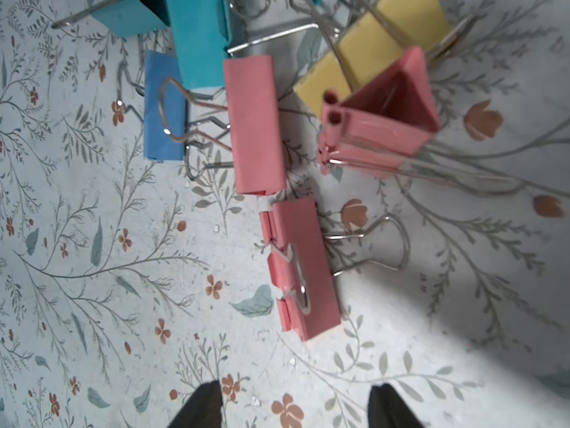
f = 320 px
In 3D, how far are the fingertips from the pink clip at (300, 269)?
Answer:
4.4 cm
